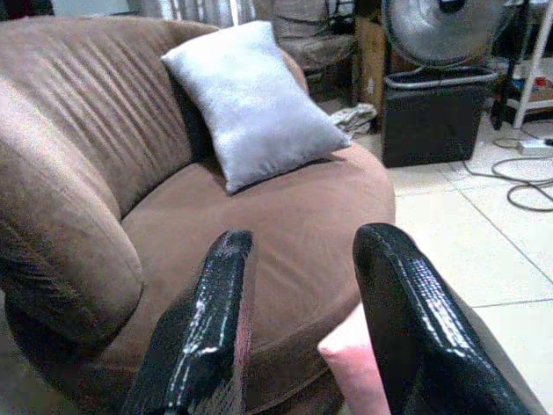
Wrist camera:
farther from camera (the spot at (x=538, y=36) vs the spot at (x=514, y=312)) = the spot at (x=538, y=36)
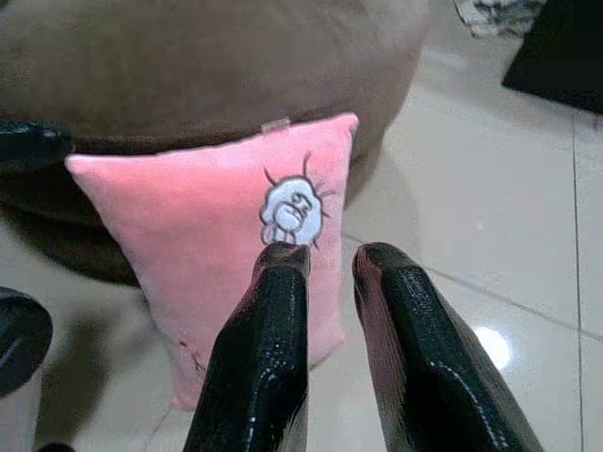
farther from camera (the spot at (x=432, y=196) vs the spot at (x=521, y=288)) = the spot at (x=432, y=196)
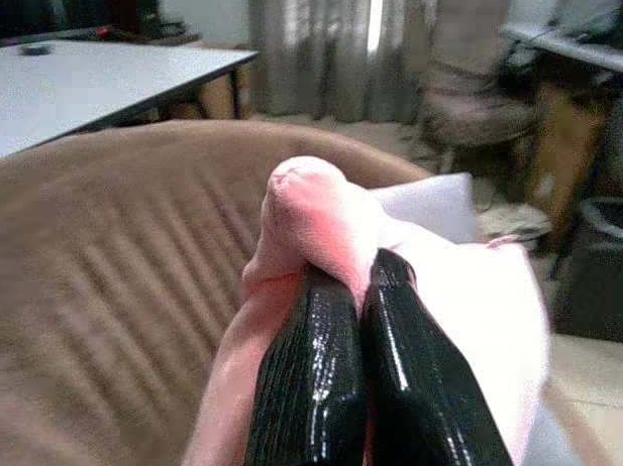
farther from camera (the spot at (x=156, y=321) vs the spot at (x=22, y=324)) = the spot at (x=156, y=321)
